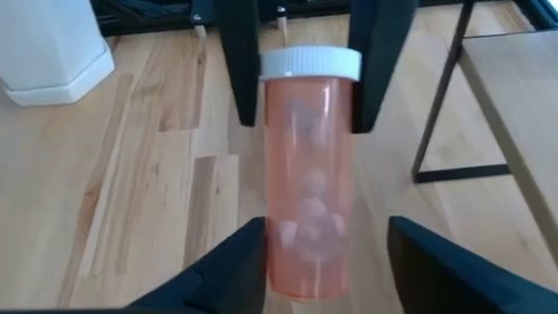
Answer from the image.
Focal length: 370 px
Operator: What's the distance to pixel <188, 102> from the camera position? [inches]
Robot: 16
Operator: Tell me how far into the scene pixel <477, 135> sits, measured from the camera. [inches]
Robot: 14
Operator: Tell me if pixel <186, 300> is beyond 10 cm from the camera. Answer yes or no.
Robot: No.
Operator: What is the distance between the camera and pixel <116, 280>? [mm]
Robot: 301
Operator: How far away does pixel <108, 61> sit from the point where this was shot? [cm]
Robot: 45
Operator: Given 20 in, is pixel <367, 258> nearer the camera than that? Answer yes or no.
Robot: Yes.
